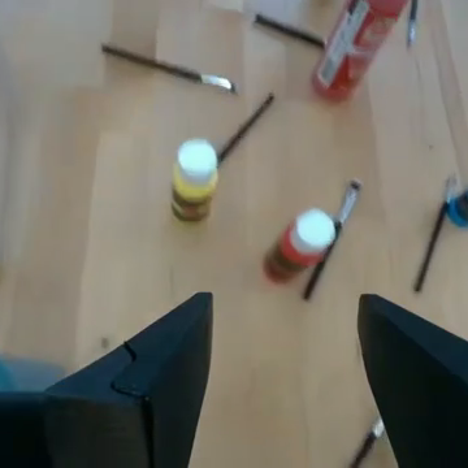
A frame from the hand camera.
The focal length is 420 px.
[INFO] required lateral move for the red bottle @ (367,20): right
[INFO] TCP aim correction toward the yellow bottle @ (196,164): 4.4 cm left, then 0.4 cm up
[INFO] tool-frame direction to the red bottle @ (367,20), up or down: up
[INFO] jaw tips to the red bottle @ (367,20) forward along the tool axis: 30.6 cm
